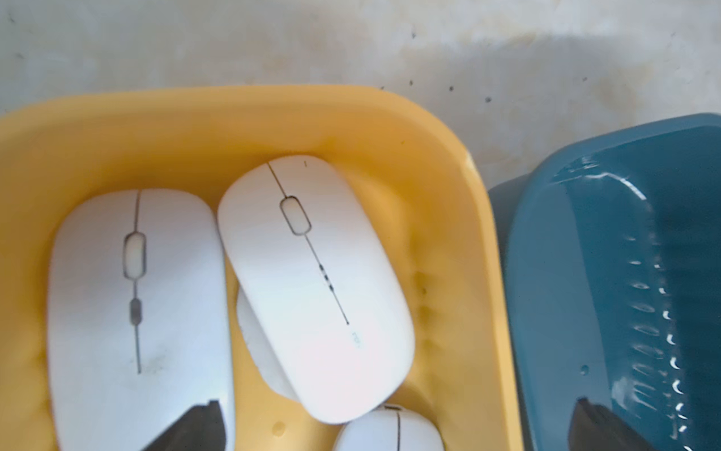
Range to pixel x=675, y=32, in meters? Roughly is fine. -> 0.24 m
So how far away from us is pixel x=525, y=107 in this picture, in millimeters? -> 205 mm
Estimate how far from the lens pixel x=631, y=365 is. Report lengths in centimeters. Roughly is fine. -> 22 cm
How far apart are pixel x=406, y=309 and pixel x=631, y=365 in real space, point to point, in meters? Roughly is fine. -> 0.16 m
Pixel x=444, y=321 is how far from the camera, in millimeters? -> 155 mm
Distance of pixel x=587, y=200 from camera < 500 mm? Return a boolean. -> true
